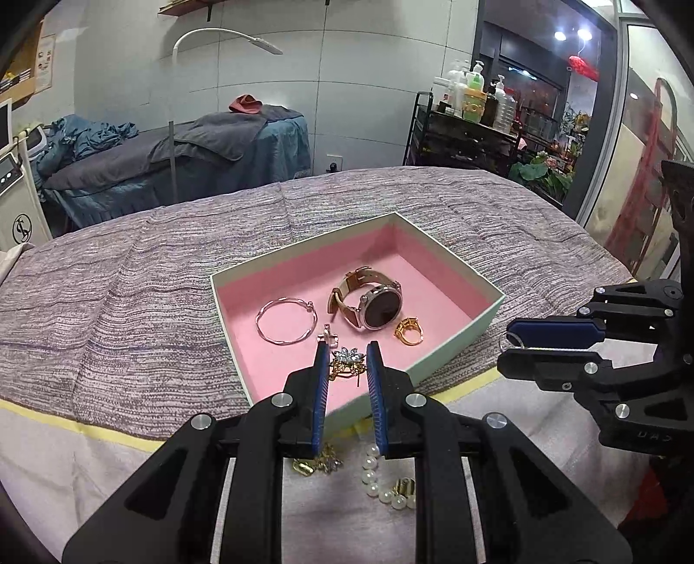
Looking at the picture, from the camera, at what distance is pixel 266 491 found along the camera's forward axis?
44 mm

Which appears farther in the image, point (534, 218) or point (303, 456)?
point (534, 218)

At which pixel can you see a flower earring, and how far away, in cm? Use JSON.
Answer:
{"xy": [348, 362], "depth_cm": 12.8}

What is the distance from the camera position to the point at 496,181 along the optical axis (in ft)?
1.59

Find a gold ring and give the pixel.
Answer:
[407, 331]

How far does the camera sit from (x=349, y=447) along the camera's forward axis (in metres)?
0.15

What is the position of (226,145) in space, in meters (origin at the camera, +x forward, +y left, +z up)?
(0.675, 0.362, 0.409)

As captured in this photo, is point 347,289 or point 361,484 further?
point 347,289

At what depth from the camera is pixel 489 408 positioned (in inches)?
6.51

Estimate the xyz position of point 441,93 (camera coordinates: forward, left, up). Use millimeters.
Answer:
(767, -353, 692)

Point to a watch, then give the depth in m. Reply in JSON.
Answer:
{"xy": [377, 302], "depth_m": 0.209}

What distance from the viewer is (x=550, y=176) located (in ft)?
5.84

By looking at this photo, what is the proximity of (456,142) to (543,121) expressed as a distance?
14.599 feet

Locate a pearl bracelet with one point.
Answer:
[387,484]

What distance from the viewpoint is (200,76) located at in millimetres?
1011

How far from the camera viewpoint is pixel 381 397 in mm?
83

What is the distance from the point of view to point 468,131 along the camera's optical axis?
726mm

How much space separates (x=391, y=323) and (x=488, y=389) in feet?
0.34

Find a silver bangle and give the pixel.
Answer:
(283, 321)

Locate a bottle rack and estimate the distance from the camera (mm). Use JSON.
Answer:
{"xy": [467, 126], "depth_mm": 717}

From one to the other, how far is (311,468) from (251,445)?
0.367 feet

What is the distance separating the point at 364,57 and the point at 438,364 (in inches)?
54.06

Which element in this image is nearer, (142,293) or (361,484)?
(361,484)
